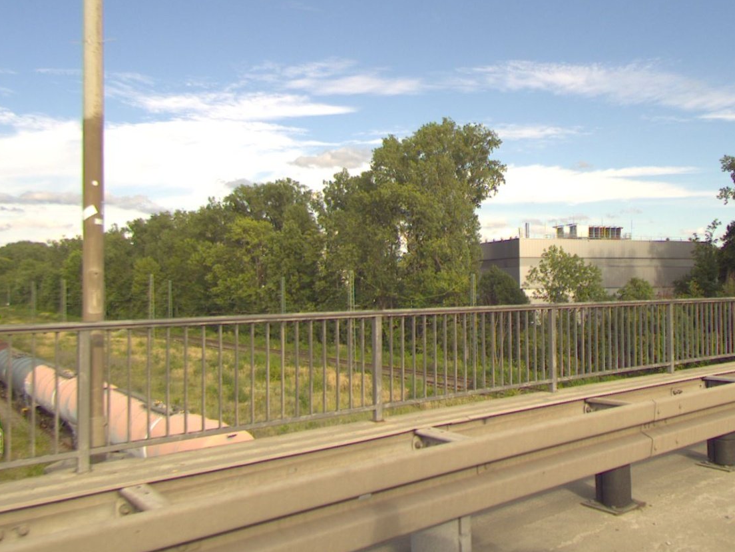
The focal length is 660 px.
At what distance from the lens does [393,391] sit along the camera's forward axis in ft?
175

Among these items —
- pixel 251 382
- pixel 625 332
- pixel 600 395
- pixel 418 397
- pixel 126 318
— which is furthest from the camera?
pixel 251 382

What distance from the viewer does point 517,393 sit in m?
54.6

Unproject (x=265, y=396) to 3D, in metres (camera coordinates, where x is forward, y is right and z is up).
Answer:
(56.38, -8.42, -9.69)

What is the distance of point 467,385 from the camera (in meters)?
65.8

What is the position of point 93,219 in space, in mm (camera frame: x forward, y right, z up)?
(4995, -1981, 400)

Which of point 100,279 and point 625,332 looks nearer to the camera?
point 100,279

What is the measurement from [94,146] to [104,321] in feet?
4.11

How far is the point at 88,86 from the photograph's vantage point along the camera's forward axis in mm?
4999

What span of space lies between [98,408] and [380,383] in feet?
80.3

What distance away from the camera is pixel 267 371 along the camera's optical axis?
68.0m

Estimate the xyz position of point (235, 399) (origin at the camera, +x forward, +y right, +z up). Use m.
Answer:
(57.34, -11.07, -10.09)

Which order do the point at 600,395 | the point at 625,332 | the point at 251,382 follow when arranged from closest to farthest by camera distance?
the point at 625,332, the point at 600,395, the point at 251,382

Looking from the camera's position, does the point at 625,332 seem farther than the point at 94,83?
Yes

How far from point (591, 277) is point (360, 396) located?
29.0 m

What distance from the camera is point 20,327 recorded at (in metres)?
4.43

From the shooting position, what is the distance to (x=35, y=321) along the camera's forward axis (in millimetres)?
4478

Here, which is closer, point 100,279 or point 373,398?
point 100,279

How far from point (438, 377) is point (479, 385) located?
6.57 m

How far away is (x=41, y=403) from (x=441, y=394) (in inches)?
1122

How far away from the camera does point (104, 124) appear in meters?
5.03

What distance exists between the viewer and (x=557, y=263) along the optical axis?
7134cm

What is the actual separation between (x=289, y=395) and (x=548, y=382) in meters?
25.7
